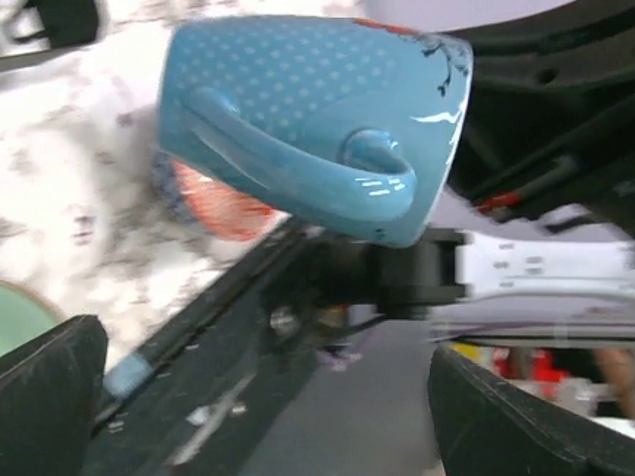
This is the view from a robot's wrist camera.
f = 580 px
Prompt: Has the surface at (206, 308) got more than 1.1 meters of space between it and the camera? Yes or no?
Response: No

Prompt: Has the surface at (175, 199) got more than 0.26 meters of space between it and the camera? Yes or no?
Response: Yes

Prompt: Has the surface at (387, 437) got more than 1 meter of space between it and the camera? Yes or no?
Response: No

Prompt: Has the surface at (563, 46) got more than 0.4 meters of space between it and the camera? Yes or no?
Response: No

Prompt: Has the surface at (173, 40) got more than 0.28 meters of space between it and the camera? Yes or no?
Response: No

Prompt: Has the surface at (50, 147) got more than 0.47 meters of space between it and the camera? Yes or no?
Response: No

